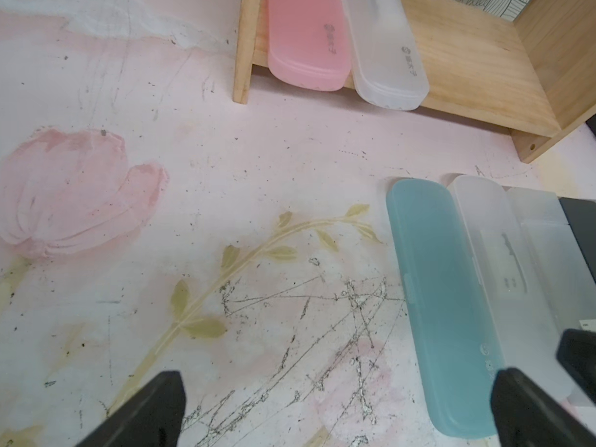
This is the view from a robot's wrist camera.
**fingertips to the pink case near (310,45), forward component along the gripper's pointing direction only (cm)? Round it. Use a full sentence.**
The fingertips would come level with the pink case near (310,45) after a forward move of 25cm.

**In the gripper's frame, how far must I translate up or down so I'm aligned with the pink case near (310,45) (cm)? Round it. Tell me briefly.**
You'd move 7cm up.

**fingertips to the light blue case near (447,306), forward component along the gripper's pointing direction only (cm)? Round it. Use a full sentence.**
The fingertips would come level with the light blue case near (447,306) after a forward move of 16cm.

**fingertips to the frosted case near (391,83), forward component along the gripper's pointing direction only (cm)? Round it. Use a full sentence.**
The fingertips would come level with the frosted case near (391,83) after a forward move of 26cm.

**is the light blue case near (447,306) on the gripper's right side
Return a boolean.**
True

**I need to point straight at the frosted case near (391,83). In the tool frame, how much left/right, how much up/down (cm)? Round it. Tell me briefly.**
Move 5cm right and 4cm up.

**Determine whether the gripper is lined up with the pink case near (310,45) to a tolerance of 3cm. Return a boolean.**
False

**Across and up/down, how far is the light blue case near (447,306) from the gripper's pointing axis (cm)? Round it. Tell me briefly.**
Move 10cm right and 12cm down.

